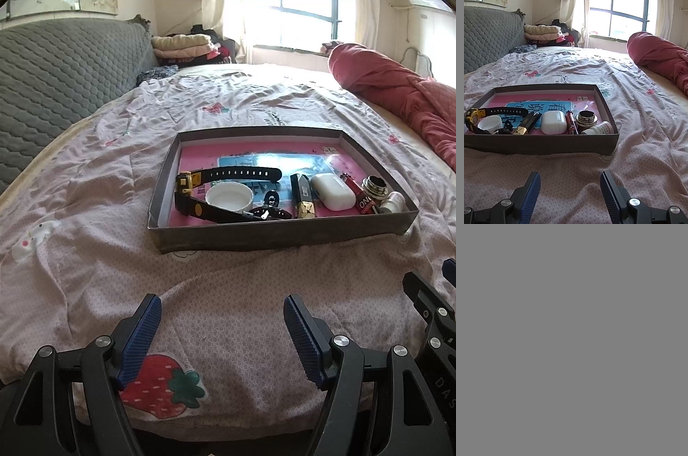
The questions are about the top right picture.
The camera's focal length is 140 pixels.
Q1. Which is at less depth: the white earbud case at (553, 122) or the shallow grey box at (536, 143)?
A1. shallow grey box

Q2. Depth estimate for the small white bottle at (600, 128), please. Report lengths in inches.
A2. 8.3

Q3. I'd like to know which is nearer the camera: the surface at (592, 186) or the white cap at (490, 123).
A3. surface at (592, 186)

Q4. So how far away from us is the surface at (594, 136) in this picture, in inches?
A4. 7.5

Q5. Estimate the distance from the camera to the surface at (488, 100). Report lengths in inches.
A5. 13.5

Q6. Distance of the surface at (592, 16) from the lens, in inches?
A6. 112.9

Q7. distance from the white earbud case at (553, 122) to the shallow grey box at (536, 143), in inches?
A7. 2.1

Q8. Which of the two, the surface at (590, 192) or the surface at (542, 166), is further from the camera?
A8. surface at (542, 166)

